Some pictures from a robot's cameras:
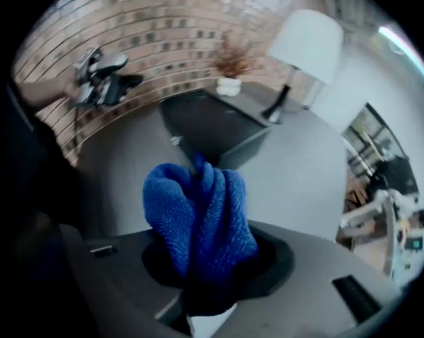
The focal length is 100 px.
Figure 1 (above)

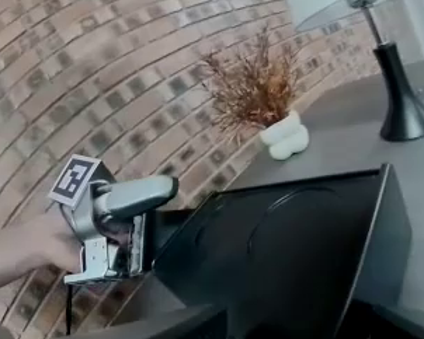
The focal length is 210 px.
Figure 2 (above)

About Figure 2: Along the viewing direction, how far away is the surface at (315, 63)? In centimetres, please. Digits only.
88.9
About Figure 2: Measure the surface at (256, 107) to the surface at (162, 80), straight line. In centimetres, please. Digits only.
35.3
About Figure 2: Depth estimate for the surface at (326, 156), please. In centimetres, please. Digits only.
33.9
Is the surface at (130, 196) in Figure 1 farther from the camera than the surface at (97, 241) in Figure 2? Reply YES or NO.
NO
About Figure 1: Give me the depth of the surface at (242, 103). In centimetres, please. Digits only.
40.9
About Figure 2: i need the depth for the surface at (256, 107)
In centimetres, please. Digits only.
40.8
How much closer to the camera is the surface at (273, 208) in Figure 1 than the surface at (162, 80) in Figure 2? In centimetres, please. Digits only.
45.6
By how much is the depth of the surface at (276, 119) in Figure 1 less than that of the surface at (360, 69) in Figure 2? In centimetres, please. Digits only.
74.1
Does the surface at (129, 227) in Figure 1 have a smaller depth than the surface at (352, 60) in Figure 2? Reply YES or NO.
YES
